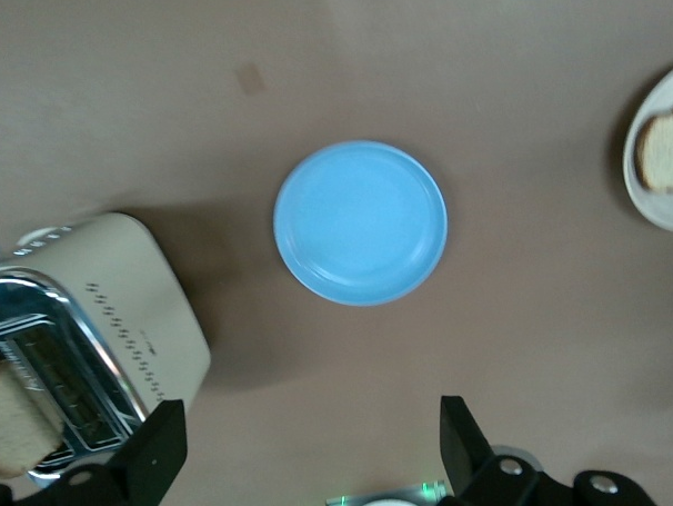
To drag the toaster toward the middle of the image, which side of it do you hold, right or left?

Right

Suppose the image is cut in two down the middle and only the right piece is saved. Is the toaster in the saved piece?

No

